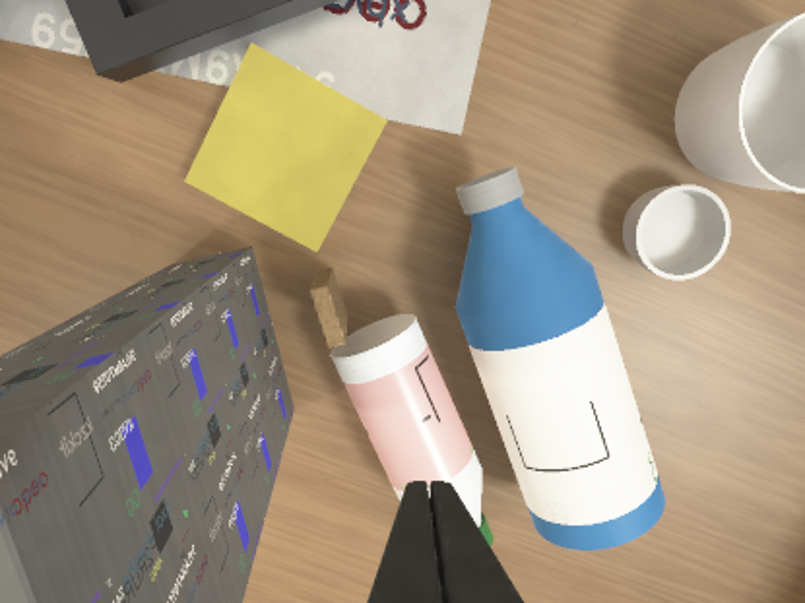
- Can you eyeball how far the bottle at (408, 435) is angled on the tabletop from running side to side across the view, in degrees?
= 67
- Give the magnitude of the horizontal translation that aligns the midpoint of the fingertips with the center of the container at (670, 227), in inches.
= 6.1
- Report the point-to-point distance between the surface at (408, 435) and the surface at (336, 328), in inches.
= 2.6
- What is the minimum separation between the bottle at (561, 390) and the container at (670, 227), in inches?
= 1.2
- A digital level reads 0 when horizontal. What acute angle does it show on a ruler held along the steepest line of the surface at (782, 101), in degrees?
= 0
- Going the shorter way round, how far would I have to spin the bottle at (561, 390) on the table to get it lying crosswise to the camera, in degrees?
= 70
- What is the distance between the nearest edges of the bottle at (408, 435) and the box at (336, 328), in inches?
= 0.4
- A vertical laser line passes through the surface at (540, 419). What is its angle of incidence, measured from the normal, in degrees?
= 30
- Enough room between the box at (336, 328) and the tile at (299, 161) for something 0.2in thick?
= Yes.
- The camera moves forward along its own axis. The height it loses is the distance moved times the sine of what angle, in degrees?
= 77
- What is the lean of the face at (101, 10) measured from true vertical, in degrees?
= 90
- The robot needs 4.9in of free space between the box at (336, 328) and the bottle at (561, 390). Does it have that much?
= No.
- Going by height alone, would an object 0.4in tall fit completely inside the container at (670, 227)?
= Yes.
